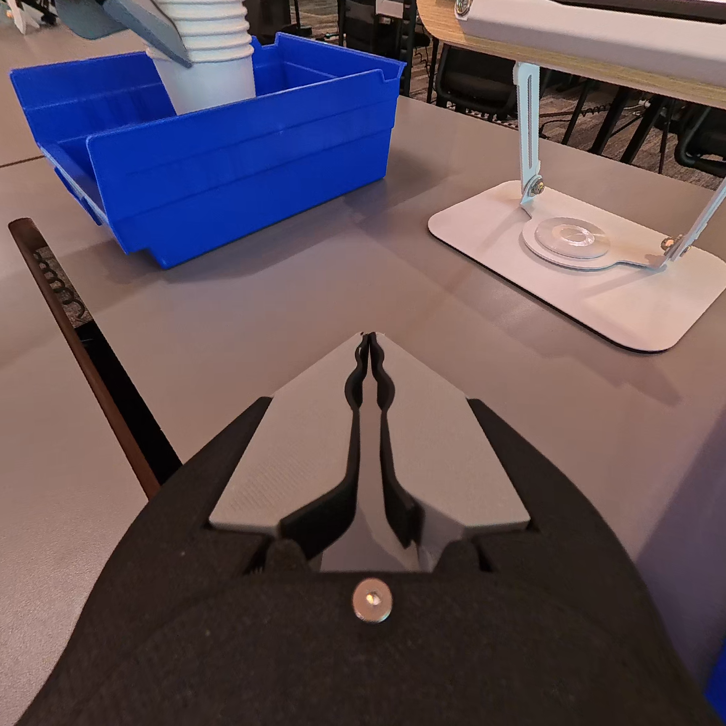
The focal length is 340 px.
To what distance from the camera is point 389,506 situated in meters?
0.083

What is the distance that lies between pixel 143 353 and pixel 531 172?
367mm

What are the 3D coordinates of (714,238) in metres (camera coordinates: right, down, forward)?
(0.334, -0.119, 0.315)

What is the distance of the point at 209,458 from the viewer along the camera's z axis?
7.8cm

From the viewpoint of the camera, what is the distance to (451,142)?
0.466 metres

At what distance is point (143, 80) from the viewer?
0.358m

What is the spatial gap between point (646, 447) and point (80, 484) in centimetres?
30.6

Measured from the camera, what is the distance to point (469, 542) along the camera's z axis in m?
0.061

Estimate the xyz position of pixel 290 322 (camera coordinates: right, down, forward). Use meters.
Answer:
(-0.054, -0.030, 0.252)

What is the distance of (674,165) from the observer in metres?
2.179

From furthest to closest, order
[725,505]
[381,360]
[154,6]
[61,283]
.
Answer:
[61,283] → [154,6] → [725,505] → [381,360]

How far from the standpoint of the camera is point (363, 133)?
1.082 ft

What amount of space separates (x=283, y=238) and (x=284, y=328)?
12.0cm

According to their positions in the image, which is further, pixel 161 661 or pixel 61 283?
pixel 61 283

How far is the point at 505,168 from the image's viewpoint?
41.6 cm

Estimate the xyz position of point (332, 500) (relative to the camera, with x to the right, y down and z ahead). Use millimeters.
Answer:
(-6, 28, 68)

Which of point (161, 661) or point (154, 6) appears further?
point (154, 6)

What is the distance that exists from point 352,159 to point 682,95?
0.836 feet

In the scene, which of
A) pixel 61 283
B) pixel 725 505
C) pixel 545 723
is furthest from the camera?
pixel 61 283

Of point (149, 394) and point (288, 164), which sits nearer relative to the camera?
point (149, 394)

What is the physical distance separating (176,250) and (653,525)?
0.366 meters

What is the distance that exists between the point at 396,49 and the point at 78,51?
7.179ft

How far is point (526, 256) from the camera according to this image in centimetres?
29.4
